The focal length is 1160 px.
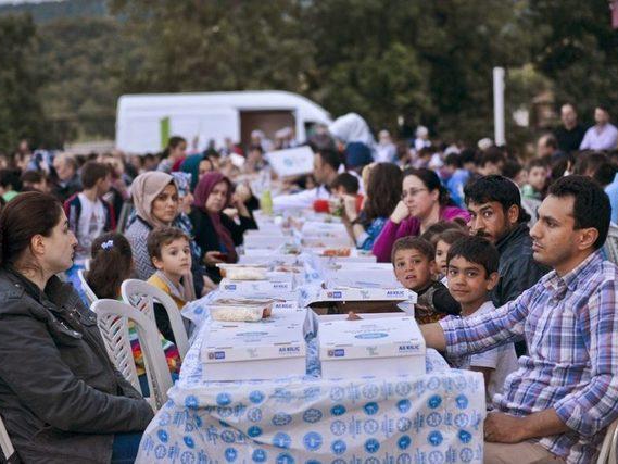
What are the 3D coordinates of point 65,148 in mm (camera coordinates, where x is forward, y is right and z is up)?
(37280, -7839, 2695)

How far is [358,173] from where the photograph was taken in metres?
12.9

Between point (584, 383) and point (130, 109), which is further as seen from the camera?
point (130, 109)

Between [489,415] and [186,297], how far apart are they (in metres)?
3.22

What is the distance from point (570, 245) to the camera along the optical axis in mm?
3910

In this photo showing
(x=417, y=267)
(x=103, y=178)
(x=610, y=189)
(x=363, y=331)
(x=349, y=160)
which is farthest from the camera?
(x=349, y=160)

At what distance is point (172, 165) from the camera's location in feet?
48.1

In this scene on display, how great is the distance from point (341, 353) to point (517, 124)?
122 ft

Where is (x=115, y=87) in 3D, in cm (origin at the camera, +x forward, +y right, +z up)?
(4053, -677, 506)

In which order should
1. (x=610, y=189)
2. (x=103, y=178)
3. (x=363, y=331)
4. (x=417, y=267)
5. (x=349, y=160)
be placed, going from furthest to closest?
(x=349, y=160)
(x=103, y=178)
(x=610, y=189)
(x=417, y=267)
(x=363, y=331)

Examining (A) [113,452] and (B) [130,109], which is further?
(B) [130,109]

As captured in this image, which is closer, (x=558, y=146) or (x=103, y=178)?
(x=103, y=178)

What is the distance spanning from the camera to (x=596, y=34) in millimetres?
38666

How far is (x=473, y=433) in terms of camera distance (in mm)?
3600

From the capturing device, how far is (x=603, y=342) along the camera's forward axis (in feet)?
12.1

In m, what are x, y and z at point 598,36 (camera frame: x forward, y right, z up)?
(38.67, 9.67, 6.52)

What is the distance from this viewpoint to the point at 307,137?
3006cm

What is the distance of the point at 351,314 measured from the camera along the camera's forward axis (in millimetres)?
4157

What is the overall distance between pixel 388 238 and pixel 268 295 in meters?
2.65

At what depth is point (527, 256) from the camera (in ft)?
16.4

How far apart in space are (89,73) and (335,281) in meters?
65.7

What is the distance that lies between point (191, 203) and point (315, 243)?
1.62 metres

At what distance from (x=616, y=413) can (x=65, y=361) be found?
185 cm
